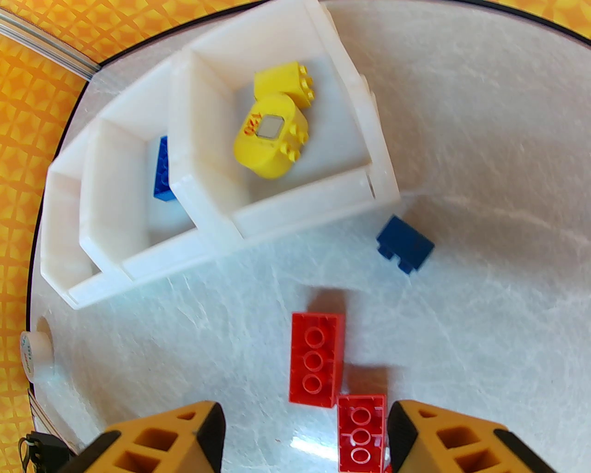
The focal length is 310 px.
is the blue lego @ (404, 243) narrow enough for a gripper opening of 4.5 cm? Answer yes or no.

Yes.

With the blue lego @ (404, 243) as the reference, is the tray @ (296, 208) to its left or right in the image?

Left.

